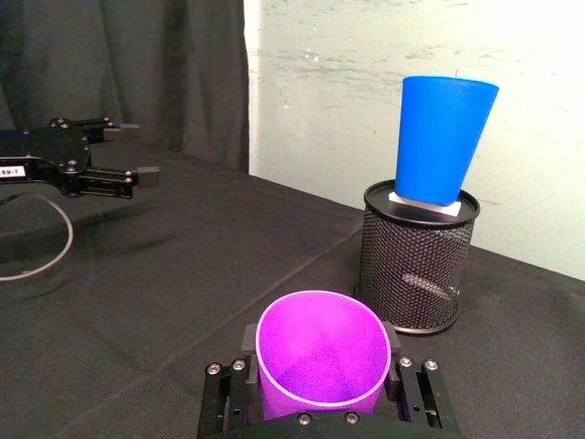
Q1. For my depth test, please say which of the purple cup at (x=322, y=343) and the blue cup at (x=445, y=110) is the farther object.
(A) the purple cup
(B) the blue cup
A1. (B) the blue cup

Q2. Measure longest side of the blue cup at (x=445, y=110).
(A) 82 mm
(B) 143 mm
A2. (A) 82 mm

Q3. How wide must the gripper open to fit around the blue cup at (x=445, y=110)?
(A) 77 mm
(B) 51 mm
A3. (B) 51 mm

